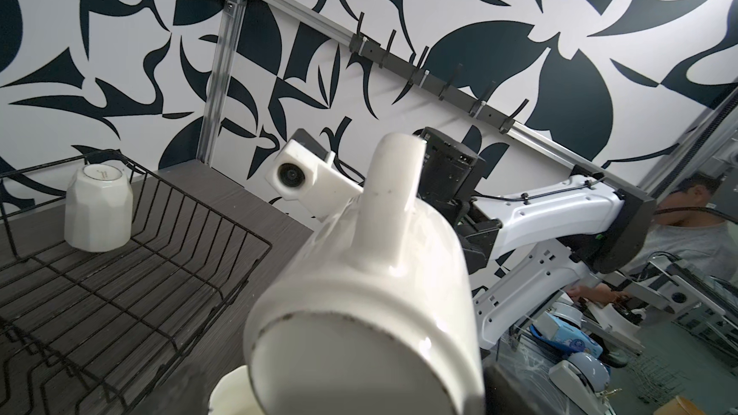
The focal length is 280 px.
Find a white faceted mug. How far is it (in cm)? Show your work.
Location: (98, 191)
Edges: (96, 252), (100, 164)
Size in the image = √((100 − 96)² + (252 − 164)²) = 88 px
Real size ≈ 13.0 cm
Distance = focal length × real size ÷ size in the image = 280 × 13.0 ÷ 88 = 41.4 cm
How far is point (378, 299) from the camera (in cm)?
7.4
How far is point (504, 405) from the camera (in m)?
0.074
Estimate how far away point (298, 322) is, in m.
0.076
